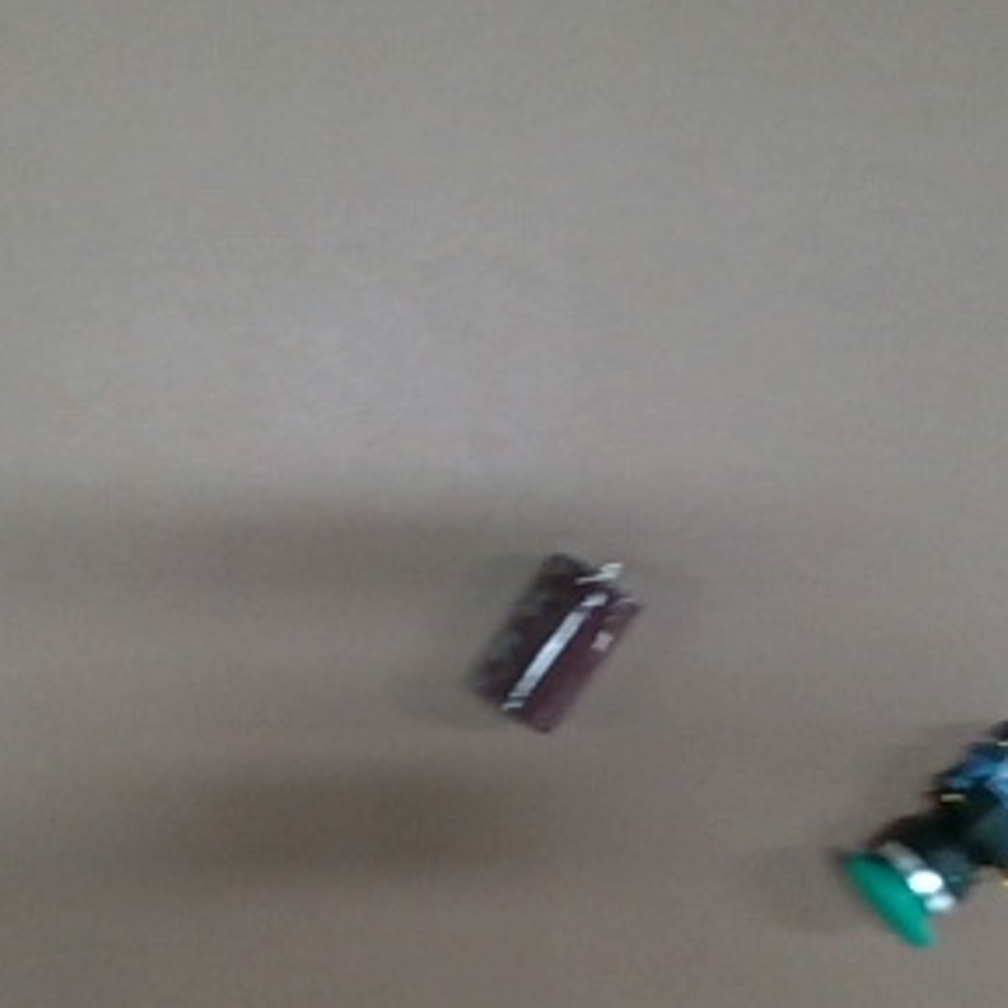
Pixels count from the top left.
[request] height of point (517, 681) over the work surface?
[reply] About 2.4 centimeters
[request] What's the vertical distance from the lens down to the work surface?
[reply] About 43.7 centimeters
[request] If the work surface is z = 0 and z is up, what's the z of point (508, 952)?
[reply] About 0.0 centimeters
